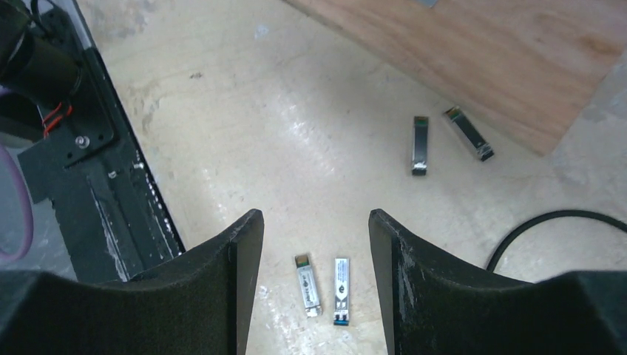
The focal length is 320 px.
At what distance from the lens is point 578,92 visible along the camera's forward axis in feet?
0.958

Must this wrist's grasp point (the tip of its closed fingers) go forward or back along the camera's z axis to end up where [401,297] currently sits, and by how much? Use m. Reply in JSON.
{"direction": "back", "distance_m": 0.055}

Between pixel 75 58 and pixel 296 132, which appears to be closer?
pixel 296 132

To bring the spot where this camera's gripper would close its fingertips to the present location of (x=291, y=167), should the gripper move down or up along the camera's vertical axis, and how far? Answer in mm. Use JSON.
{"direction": "up", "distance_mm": 41}

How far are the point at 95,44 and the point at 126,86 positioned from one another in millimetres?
78

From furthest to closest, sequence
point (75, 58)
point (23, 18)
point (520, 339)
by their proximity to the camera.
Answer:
point (75, 58) → point (23, 18) → point (520, 339)

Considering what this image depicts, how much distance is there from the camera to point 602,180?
11.29 inches

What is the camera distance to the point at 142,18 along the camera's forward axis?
1.254ft

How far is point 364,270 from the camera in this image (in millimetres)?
299

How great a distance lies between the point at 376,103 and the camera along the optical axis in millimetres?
326

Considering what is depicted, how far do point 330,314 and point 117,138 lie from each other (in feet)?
0.971

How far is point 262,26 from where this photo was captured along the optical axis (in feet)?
1.176

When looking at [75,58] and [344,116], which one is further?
[75,58]

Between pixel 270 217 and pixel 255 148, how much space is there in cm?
7.4

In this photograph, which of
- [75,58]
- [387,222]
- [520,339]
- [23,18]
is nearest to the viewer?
[520,339]

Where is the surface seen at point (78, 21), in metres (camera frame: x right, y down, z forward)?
(-0.297, -0.198, 0.391)

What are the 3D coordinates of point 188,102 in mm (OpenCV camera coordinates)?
(-145, -88, 354)

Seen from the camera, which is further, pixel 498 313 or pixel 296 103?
pixel 296 103

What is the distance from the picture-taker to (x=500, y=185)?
0.974ft

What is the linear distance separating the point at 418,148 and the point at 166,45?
308 millimetres

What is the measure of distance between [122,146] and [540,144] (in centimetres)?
42.5

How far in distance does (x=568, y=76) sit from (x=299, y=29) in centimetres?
26.9

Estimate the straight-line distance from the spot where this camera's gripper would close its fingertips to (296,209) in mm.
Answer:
171

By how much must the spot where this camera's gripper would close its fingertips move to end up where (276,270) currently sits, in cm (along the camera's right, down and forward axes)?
(-4.0, 5.9, 16.1)

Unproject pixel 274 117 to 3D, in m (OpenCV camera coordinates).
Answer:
(-0.047, -0.067, 0.337)

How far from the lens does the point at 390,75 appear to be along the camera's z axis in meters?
0.330

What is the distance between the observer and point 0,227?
347 mm
